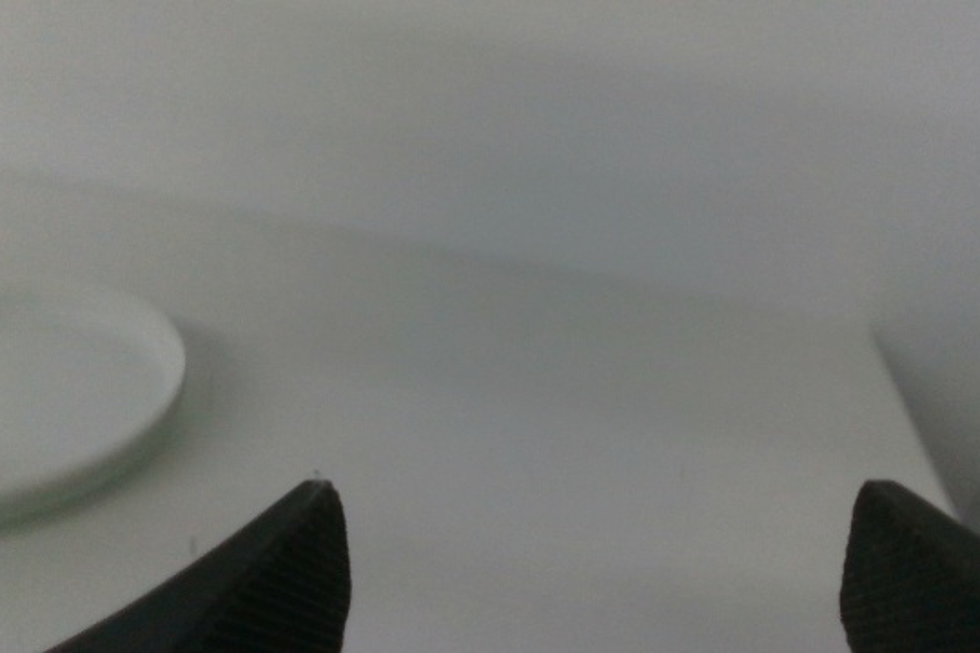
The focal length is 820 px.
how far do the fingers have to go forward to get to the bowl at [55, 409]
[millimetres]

260 millimetres

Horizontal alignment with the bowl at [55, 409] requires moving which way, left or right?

left

